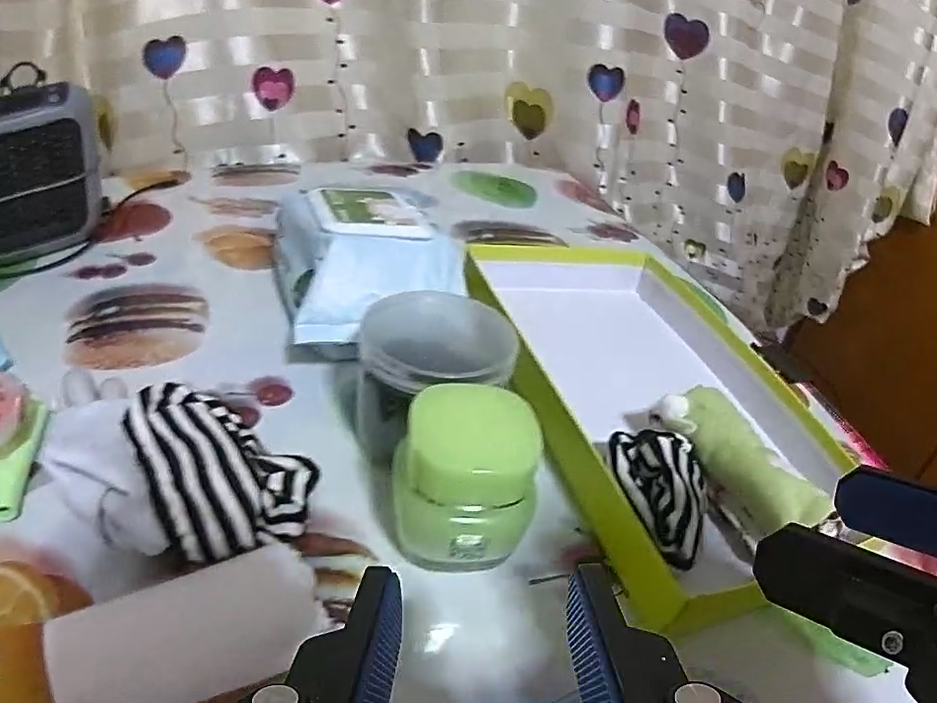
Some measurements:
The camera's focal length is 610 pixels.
Operator: Scrolling through this picture from its lower end, which of the white cloth roll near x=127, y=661 or the green lid do you come across first?
Robot: the white cloth roll
Operator: To slide the green lid toward the white cloth roll, which way do I push it, left or right, from the camera's view?
Robot: left
Operator: Would nudging the white cloth roll leftward in the camera's view give it more room from the green lid?
Robot: yes
